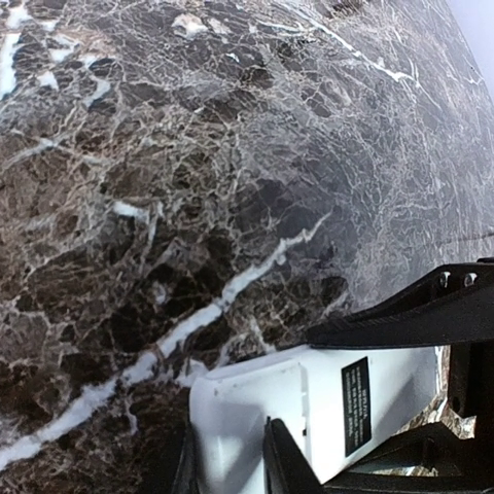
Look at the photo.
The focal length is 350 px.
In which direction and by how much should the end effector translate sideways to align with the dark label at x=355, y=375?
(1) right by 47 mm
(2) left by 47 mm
(1) right by 47 mm
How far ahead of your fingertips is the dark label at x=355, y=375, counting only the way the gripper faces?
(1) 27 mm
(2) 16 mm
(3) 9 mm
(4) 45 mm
(1) 27 mm
